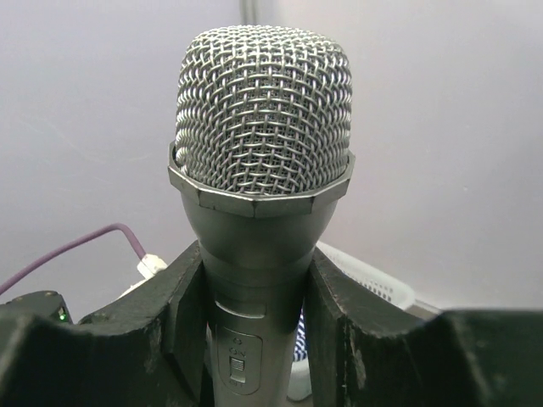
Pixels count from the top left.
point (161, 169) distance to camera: 77 centimeters
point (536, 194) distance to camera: 54 centimeters
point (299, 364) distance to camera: 46 centimeters
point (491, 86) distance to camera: 54 centimeters
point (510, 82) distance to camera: 52 centimeters
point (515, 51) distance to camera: 51 centimeters
